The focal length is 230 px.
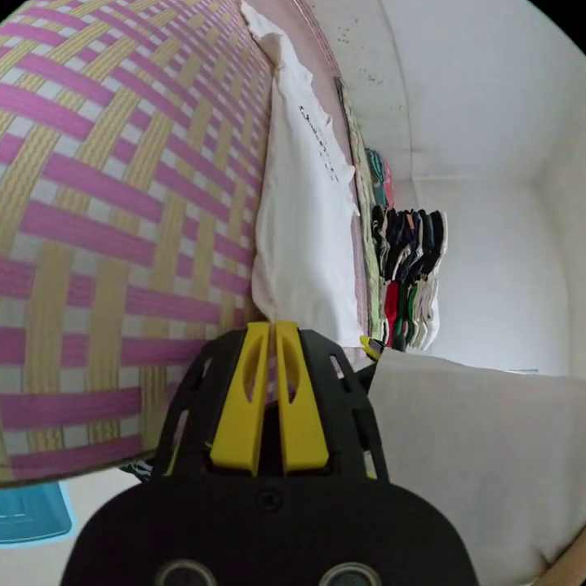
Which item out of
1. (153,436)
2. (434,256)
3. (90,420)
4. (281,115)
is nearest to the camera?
(90,420)

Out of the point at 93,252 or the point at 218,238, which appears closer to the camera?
the point at 93,252

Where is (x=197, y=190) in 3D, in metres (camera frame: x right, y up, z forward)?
(-0.080, 0.090, 0.179)

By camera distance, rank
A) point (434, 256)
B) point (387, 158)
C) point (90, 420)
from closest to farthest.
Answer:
point (90, 420)
point (434, 256)
point (387, 158)

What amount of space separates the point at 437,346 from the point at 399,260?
5.333 feet

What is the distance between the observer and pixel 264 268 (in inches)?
9.46

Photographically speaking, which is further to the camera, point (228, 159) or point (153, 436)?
point (228, 159)

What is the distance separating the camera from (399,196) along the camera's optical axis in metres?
3.164

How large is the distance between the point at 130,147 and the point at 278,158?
22.1 centimetres

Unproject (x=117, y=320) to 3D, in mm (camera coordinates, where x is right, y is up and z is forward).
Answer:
(-101, -13, 108)

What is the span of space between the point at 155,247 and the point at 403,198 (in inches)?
147.59

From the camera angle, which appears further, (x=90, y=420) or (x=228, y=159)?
(x=228, y=159)

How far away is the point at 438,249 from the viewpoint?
1.490 metres

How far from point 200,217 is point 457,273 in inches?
128.04

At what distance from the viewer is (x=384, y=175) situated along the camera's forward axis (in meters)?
2.646

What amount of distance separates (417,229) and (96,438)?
1886mm

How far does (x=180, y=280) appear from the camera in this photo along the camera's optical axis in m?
0.158

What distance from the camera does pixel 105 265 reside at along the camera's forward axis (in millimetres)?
105

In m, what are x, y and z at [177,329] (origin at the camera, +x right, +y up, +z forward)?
(-0.082, -0.025, 0.150)

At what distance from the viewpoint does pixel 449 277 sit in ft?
8.576

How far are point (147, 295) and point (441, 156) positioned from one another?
3603 mm

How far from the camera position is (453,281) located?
2.584m

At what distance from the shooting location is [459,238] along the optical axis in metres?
2.587
